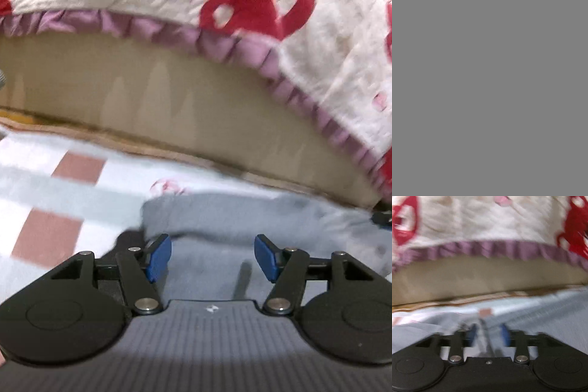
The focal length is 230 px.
The direct distance between the surface at (58, 137) and the surface at (379, 44) works out to 0.672 meters.
In this image, the depth of the surface at (128, 102) is roughly 0.367 meters.
The distance between the camera and the surface at (252, 127) comes out to 0.411 meters.
For the surface at (58, 137) versus the surface at (263, 167), closer to the camera is the surface at (58, 137).
The distance of the surface at (159, 205) from the surface at (263, 167) is about 0.306 meters.
Of the two, the surface at (159, 205) and the surface at (379, 44), the farther is the surface at (379, 44).
Looking through the camera, the surface at (385, 121) is about 0.358 meters away.
